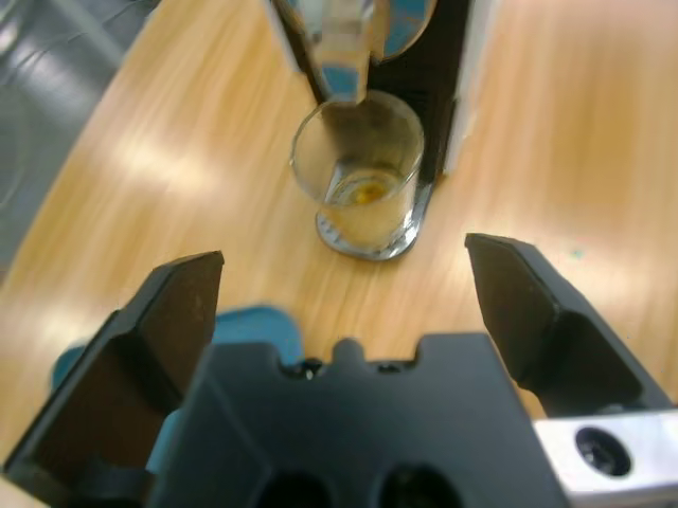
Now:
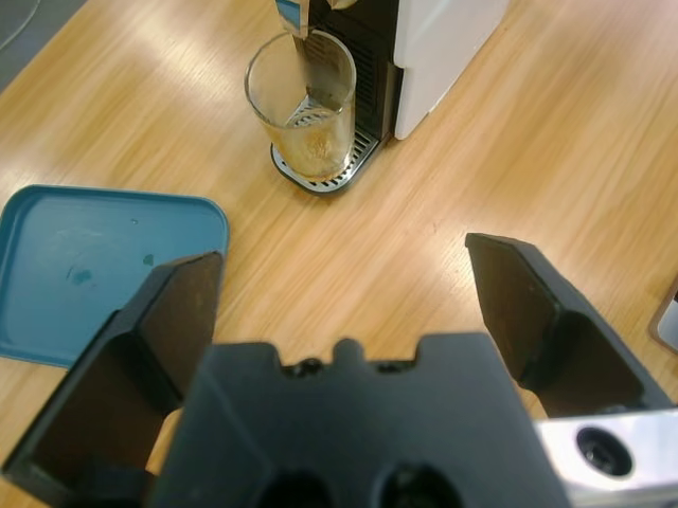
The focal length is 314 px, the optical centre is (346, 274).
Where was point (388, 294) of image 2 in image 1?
hidden
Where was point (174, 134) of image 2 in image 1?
[209, 247]
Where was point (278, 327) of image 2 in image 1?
hidden
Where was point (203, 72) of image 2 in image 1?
[220, 176]
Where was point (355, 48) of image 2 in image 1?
[403, 95]
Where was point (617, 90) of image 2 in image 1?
[648, 52]
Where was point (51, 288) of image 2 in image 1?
hidden
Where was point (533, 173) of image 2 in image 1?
[608, 160]
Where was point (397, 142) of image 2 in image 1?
[445, 178]
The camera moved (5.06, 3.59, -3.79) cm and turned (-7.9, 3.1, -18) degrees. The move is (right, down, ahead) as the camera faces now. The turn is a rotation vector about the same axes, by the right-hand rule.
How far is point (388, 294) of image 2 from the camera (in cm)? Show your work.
In image 1: hidden, so can't triangulate
Depth by eye ≈ 28.6 cm
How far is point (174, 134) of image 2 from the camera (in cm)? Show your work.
In image 1: (209, 247)
Lens distortion: small
With the camera's turn undone = (209, 247) rotated by (7.9, -3.1, 18) degrees = (207, 155)
Disparity in x = 207 - 174 = 33 px
Pixels from centre = 207 - 346 = -139 px
Depth = (focal length × move right - pixels from centre × move ahead) / disparity = (314 × 5.06 - (-139) × (-3.79)) / 33 = (1588.84 - 526.81) / 33 = 1062.03 / 33 = 32.2 cm
